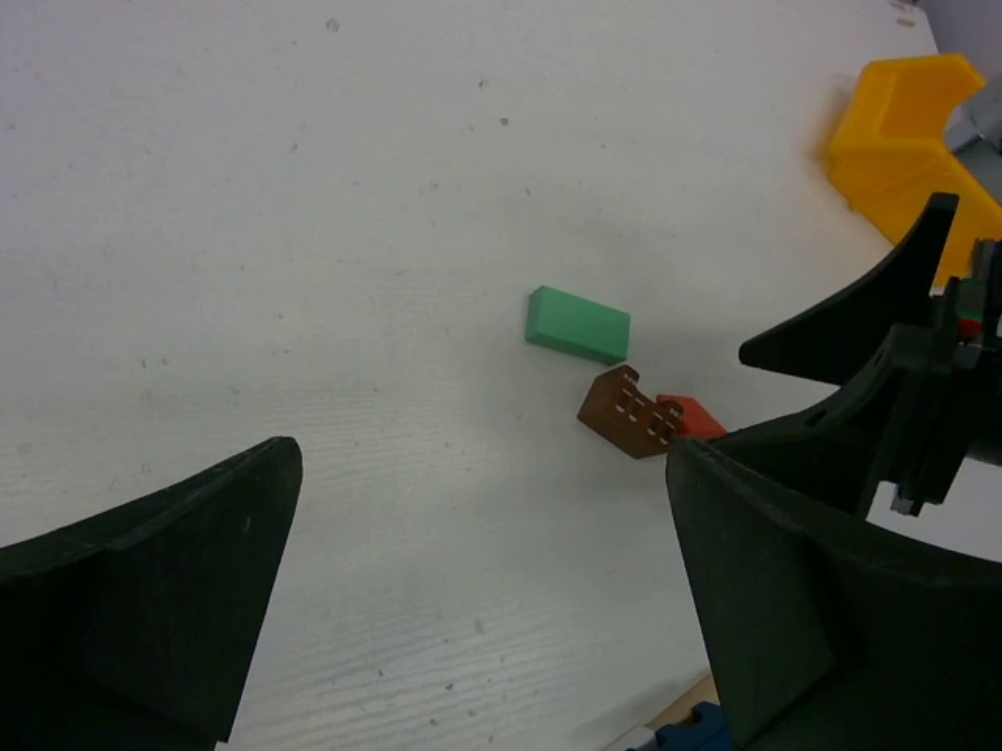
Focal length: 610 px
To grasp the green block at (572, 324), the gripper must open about 1.2 inches.
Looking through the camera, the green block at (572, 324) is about 13.5 inches away.
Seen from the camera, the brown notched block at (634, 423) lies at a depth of 12.8 inches.
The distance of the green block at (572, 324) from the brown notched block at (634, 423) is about 2.6 inches.
